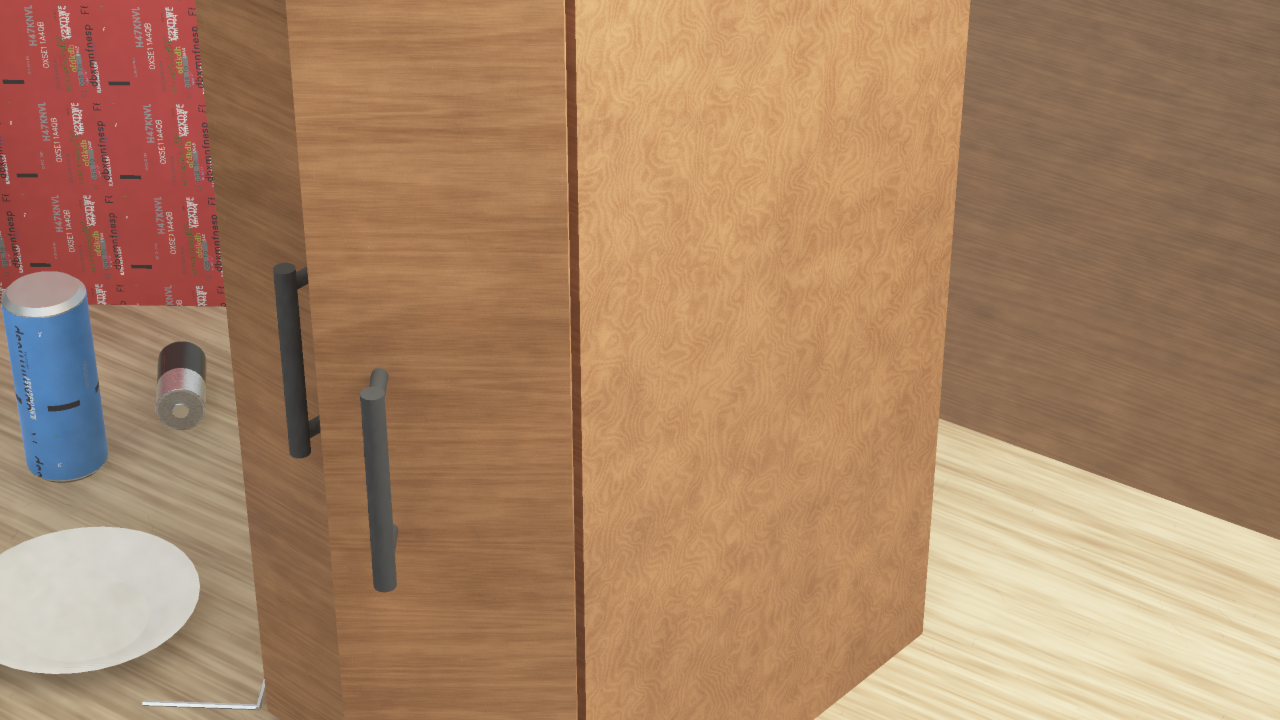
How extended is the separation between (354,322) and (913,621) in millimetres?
507

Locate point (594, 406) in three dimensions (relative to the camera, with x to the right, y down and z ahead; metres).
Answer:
(-0.021, 0.022, 1.197)

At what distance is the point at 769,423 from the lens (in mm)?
1322

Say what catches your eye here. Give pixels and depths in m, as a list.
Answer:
- battery (181, 386): 1.713 m
- can (55, 376): 1.628 m

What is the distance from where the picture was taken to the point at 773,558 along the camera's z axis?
1376 mm

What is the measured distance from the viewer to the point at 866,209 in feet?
4.323

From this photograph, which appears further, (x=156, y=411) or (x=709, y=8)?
(x=156, y=411)

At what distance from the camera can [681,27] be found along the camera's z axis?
3.745 ft

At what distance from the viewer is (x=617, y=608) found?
1276mm

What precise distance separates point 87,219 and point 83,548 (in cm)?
32.1

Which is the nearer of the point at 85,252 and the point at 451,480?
the point at 451,480

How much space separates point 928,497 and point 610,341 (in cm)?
36.0

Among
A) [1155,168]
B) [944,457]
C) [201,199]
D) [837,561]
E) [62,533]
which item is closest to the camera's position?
[837,561]

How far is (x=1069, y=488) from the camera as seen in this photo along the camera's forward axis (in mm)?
1671

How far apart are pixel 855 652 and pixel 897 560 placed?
5.9 cm

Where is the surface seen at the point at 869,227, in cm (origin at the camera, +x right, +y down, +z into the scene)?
(11.9, -6.8, 132.6)

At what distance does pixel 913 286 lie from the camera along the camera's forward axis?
54.46 inches

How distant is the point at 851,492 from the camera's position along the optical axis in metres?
1.414
